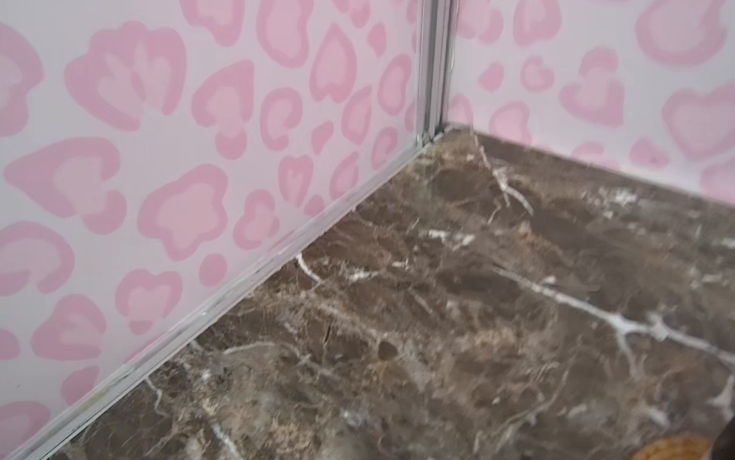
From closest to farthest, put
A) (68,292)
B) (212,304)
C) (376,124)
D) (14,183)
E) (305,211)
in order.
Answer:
(14,183) → (68,292) → (212,304) → (305,211) → (376,124)

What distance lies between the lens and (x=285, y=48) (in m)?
0.38

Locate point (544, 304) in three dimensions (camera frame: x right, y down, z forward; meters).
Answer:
(0.141, 0.057, 0.331)

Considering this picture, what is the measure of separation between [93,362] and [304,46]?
33.5 cm

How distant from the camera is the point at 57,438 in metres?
0.26

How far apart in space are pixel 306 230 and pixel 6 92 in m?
0.31

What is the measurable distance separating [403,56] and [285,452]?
44.9 centimetres

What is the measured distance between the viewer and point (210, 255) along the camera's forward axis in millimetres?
390

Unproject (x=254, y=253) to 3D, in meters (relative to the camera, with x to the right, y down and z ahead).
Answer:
(-0.128, 0.025, 0.435)

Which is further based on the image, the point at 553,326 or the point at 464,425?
the point at 553,326

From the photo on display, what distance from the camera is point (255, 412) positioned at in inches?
10.57

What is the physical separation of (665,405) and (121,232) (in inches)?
16.02

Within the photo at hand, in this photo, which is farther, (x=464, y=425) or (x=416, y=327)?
(x=416, y=327)

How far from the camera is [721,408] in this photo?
0.27 metres

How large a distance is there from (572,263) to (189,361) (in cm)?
33.2

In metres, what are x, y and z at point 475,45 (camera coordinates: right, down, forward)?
(0.134, -0.218, 0.532)

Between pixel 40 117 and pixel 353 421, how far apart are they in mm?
276

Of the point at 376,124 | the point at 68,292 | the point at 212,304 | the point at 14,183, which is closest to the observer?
the point at 14,183

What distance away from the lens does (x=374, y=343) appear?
308mm

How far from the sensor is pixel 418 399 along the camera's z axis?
27.4 cm

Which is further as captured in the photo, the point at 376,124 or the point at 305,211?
the point at 376,124

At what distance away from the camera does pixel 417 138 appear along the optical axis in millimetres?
615

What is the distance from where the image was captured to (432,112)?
585mm
